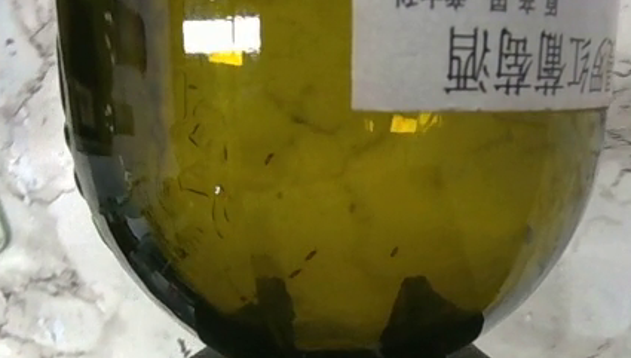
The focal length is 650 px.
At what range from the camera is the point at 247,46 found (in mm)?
78

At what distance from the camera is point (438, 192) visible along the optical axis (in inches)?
3.19

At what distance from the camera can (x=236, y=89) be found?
7.9 centimetres

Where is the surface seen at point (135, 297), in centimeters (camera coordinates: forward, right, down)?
(26.4, -7.2, 4.8)

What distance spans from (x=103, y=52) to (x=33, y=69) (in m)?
0.189

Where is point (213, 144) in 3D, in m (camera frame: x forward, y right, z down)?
(0.081, -0.012, -0.004)

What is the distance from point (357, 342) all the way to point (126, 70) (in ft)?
0.154

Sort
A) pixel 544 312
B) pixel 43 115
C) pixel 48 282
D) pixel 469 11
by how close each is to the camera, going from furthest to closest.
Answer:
pixel 48 282 > pixel 43 115 > pixel 544 312 > pixel 469 11

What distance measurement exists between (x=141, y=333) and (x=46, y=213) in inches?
2.45

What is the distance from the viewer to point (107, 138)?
91 mm

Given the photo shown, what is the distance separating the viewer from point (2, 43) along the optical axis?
260 millimetres

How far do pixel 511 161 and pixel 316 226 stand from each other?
2.7 cm

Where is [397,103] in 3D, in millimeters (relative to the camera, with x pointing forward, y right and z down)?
(78, 10, -9)

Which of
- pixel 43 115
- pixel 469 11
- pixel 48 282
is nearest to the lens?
pixel 469 11

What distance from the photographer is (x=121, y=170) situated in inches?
3.54

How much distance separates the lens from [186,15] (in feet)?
0.260

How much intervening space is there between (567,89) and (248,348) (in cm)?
5.8

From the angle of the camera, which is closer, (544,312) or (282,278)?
(282,278)

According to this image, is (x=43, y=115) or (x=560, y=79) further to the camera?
(x=43, y=115)

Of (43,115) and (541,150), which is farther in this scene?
(43,115)

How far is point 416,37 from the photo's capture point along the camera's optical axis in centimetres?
7.6

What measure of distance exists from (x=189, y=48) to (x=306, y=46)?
0.57 inches

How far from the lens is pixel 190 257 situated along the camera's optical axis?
3.44 inches
